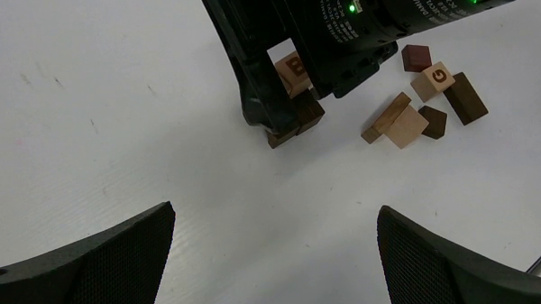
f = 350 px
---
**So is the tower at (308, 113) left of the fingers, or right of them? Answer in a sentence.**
The side of the gripper that the tower at (308, 113) is on is the right.

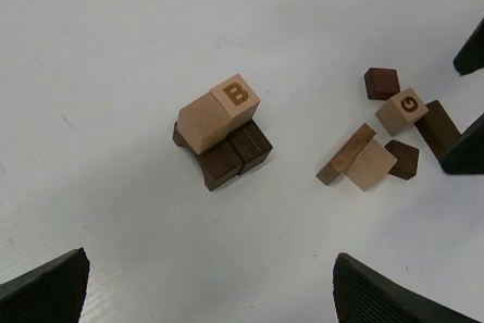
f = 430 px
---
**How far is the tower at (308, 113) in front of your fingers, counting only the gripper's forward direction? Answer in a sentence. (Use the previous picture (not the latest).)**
Ignoring sideways offset, the tower at (308, 113) is ahead of the fingertips along the gripper's pointing direction by 7.3 inches.

